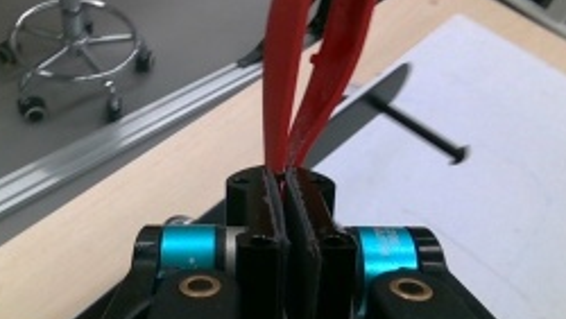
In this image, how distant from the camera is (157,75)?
54.56 inches

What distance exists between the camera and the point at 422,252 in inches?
3.32

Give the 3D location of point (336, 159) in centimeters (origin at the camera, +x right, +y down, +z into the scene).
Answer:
(4.6, 0.0, 44.5)

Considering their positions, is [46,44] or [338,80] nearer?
[338,80]

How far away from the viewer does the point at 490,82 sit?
1.884ft

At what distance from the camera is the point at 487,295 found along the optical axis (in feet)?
1.283

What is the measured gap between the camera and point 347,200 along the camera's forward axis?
1.370 ft

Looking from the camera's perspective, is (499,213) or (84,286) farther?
(499,213)

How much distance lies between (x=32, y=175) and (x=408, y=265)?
114.6 cm

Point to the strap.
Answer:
(322, 39)

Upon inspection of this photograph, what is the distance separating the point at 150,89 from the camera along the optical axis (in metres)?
1.345

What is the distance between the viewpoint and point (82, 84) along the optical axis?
1286mm

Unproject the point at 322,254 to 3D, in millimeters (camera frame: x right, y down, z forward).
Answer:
(6, 15, 78)

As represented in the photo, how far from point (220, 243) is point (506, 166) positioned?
0.464 meters

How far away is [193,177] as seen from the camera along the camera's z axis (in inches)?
16.41

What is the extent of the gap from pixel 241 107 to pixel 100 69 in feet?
2.878

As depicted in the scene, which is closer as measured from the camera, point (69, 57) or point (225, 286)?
point (225, 286)

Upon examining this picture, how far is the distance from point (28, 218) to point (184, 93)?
21.14 inches
